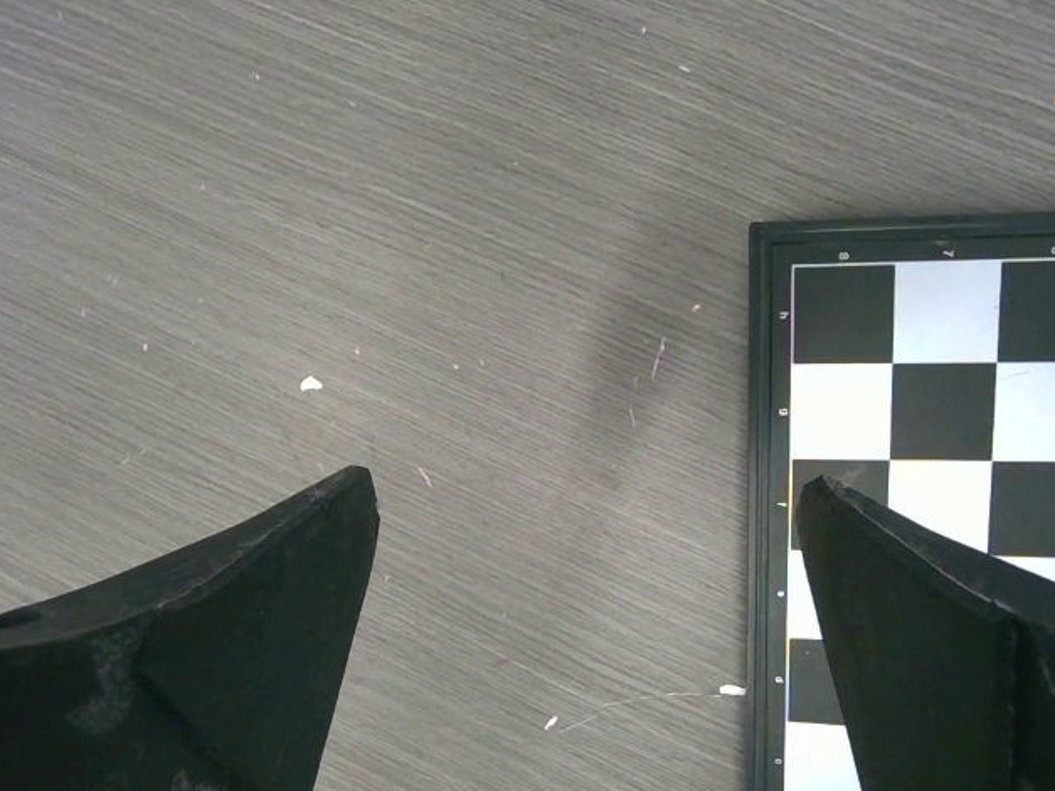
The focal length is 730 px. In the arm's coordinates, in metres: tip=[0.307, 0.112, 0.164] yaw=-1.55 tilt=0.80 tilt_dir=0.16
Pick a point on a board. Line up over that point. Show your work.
Board: at (1042, 372)
Spot straight below the gripper: (646, 414)
Offset right in the picture ≈ 0.141 m
Offset up in the picture ≈ 0.018 m
Picture right, in the arm's axes = (cos(yaw), sin(yaw)) = (cos(-1.55), sin(-1.55)) = (0.021, -1.000)
Picture up, in the arm's axes = (-sin(yaw), cos(yaw)) = (1.000, 0.021)
Move = offset right × picture right + offset up × picture up = 0.141 × (0.021, -1.000) + 0.018 × (1.000, 0.021) = (0.021, -0.141) m
Goal = tip + move = (0.307, 0.112) + (0.021, -0.141) = (0.328, -0.029) m
Distance to move = √(0.021² + (-0.141)²) = 0.143 m
Lined up before the move (within 0.02 m)? 0.143 ≥ 0.02, so no
